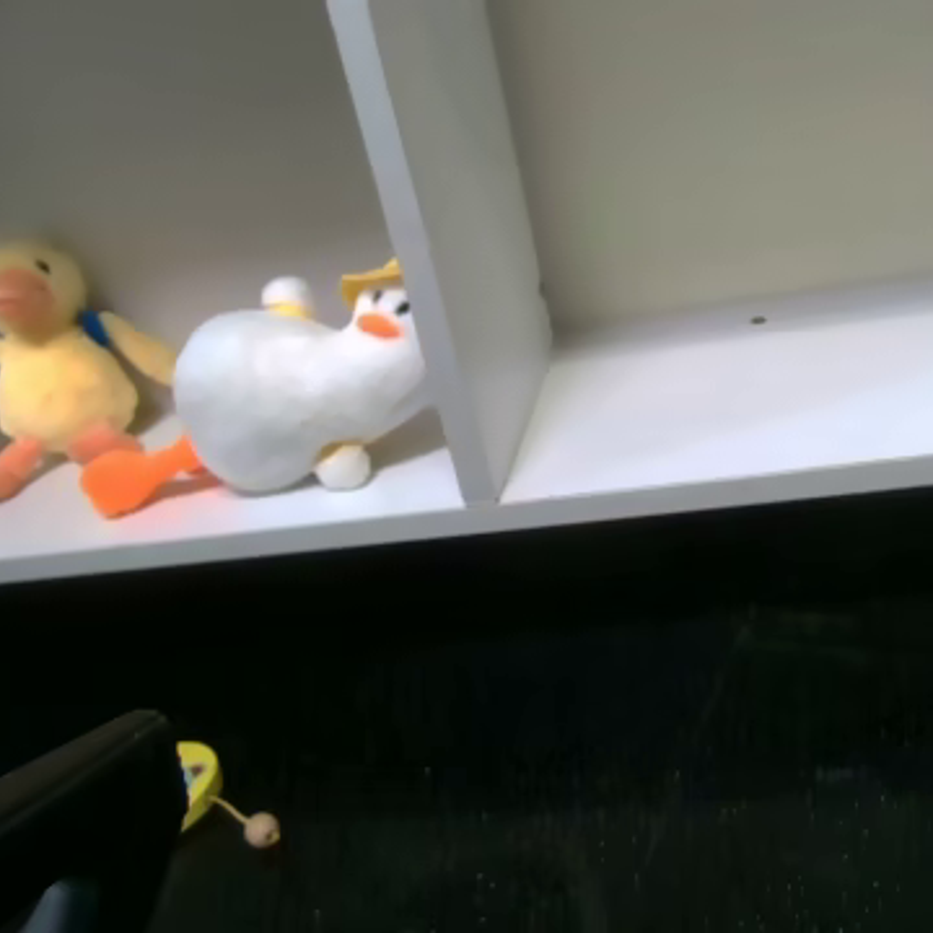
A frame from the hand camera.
Query: From the camera's view, to catch the yellow plush duck near (x=63, y=397) before it topples sideways into the white goose plush near (x=294, y=390), put the support on its left or right side?
Result: Right.
Query: Printed on a clear overhead transparency and flipped over, which side of the yellow plush duck near (x=63, y=397) would the white goose plush near (x=294, y=390) show up on, right or left?
Result: Left.
